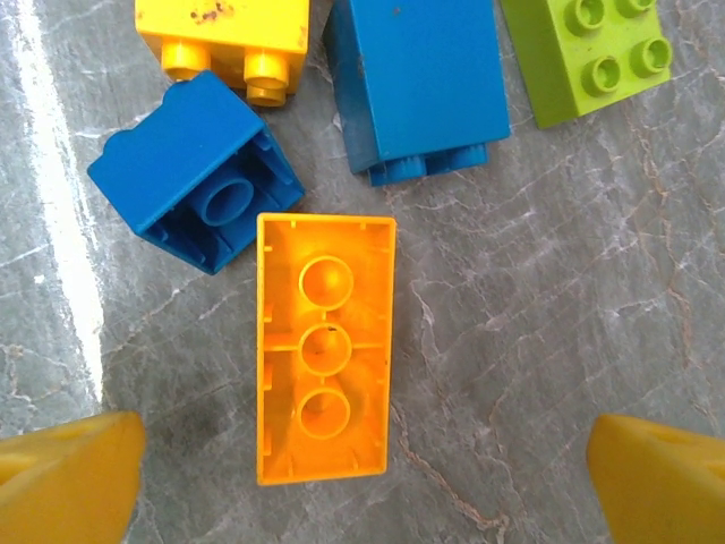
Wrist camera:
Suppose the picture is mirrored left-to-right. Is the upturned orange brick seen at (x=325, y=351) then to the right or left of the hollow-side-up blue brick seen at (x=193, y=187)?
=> Left.
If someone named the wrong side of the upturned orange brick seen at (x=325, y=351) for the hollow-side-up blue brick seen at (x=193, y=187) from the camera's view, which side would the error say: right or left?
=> Right.
